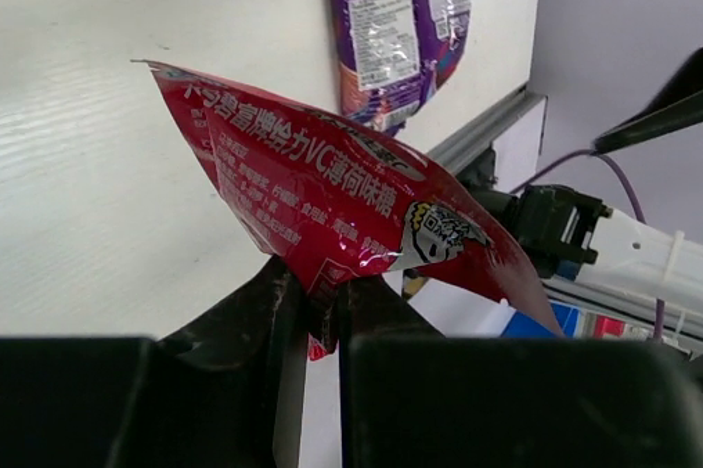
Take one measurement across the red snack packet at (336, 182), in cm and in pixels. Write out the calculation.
True size ≈ 3.4 cm
Edge pixels: (297, 276), (361, 126)
Apparent size = √((361 − 297)² + (276 − 126)²) = 163 px
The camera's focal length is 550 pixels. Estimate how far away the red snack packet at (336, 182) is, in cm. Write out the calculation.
Distance = focal length × true size ÷ apparent size = 550 × 3.4 ÷ 163 = 11.5 cm
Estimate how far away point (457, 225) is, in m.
0.101
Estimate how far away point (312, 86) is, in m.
0.352
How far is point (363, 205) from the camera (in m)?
0.106
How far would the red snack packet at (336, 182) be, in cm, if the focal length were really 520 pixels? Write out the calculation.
Distance = focal length × true size ÷ apparent size = 520 × 3.4 ÷ 163 = 10.8 cm
